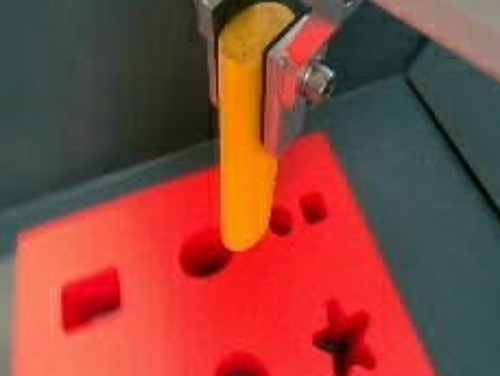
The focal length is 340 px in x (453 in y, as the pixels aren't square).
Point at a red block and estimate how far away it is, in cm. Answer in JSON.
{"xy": [132, 313], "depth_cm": 20.7}
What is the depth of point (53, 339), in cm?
19.9
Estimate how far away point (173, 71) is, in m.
0.285
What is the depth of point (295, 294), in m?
0.214
